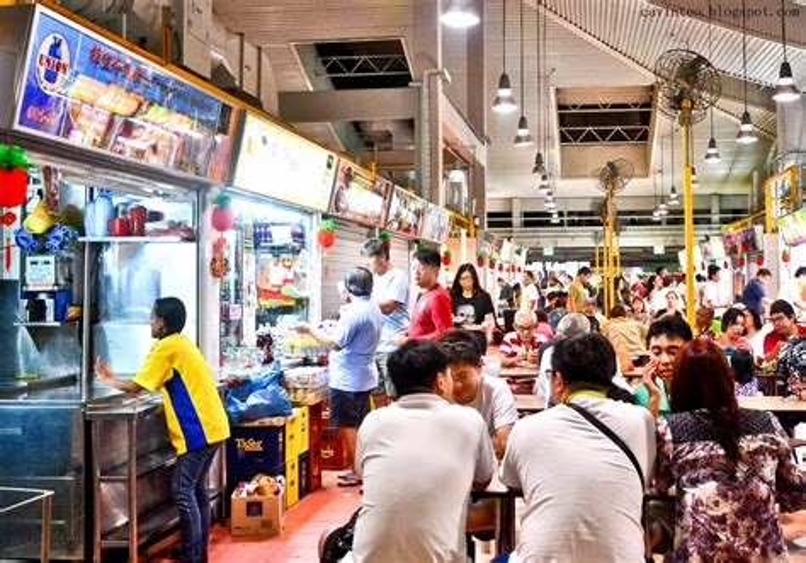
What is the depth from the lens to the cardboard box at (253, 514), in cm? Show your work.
Edge pixels: (229, 517), (284, 517)
Real size across the view ≈ 37.0 cm
Size in the image = 284 − 229 = 55 px
Focal length ≈ 830 px
Distance from the camera = focal length × real size / size in the image = 830 × 37.0 / 55 = 558.4 cm
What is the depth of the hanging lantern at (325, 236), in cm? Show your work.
Edge pixels: (326, 219), (326, 250)
Real size across the view ≈ 33.2 cm
Size in the image = 250 − 219 = 31 px
Distance from the camera = focal length × real size / size in the image = 830 × 33.2 / 31 = 888.9 cm
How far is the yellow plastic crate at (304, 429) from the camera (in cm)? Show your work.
Edge pixels: (304, 406), (305, 452)
Real size across the view ≈ 37.0 cm
Size in the image = √((305 − 304)² + (452 − 406)²) = 46 px
Distance from the camera = focal length × real size / size in the image = 830 × 37.0 / 46 = 667.6 cm
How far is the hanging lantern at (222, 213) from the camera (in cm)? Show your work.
Edge pixels: (221, 193), (221, 233)
Real size across the view ≈ 29.3 cm
Size in the image = 233 − 193 = 40 px
Distance from the camera = focal length × real size / size in the image = 830 × 29.3 / 40 = 608.0 cm
